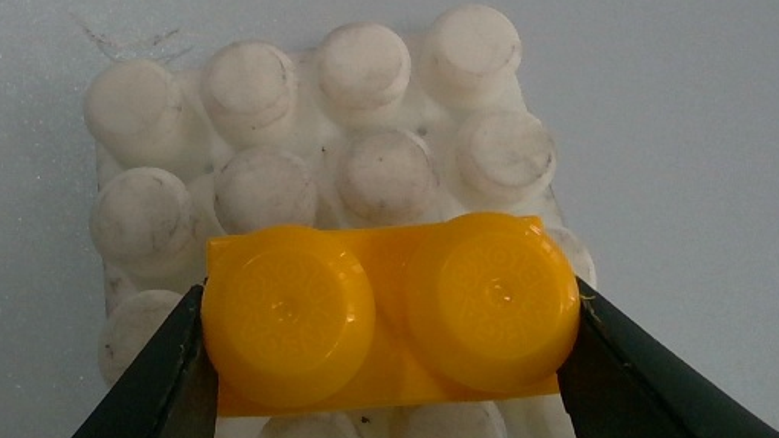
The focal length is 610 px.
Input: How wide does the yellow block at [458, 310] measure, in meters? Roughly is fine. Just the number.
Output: 0.03
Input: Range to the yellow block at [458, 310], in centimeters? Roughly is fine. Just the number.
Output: 9
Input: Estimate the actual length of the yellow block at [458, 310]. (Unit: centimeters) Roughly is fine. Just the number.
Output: 5
